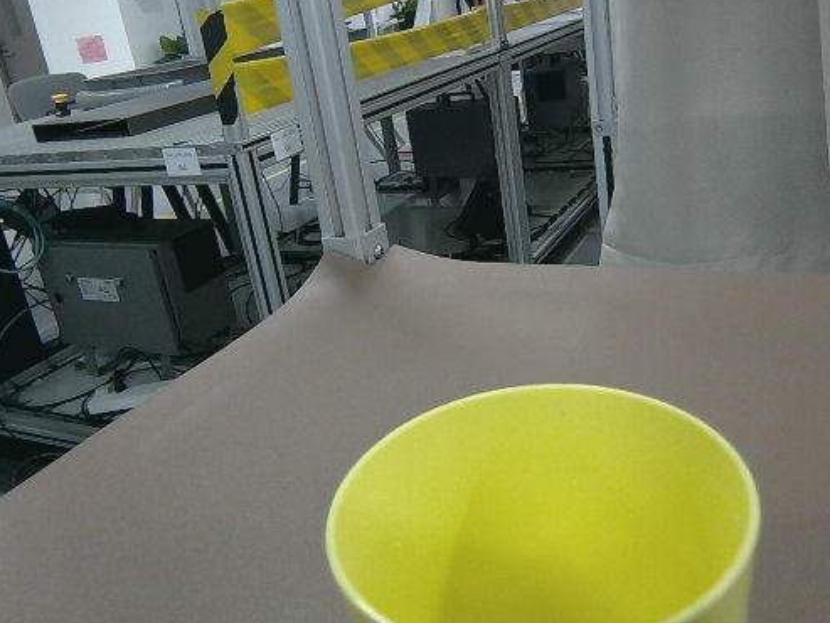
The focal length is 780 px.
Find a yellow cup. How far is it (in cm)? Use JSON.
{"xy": [539, 517], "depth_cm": 18.8}
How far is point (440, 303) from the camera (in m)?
0.48
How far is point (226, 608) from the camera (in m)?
0.26
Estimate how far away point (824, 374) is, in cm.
34.3
